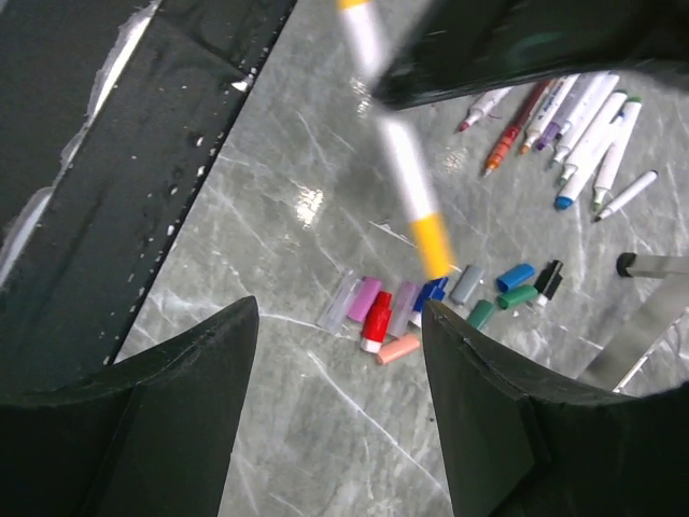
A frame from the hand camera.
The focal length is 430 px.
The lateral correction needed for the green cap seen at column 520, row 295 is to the right.
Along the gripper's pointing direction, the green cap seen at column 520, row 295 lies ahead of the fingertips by 4 inches.
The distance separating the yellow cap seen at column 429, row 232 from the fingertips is 2 inches.
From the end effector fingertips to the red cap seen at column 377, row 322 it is 5 inches.
